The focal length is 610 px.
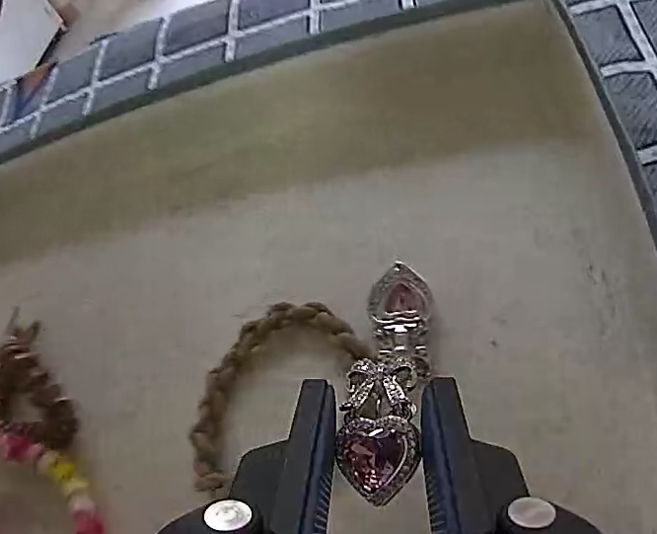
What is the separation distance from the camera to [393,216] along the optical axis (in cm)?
18.6

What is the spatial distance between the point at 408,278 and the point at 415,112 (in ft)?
0.21

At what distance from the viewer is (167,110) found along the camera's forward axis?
0.22 meters

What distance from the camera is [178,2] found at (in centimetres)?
147.0

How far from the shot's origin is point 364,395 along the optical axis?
5.13 inches

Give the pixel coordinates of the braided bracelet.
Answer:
[243,384]

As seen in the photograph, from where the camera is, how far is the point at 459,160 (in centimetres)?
18.7

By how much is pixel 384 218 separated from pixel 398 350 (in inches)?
2.04

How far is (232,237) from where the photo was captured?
205 mm

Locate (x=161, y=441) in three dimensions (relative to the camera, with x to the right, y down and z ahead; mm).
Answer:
(-51, 53, 174)

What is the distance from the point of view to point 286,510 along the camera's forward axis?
0.08 m

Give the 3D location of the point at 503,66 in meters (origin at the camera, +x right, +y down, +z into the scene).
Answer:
(0.056, -0.065, 0.184)

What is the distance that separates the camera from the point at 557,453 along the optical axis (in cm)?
13.4

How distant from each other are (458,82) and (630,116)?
5.8 cm

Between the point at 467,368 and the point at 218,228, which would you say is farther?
the point at 218,228

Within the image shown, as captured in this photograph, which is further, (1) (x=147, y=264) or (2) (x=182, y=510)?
(1) (x=147, y=264)

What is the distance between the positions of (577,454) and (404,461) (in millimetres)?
47

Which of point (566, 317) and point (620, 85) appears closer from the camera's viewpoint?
point (566, 317)
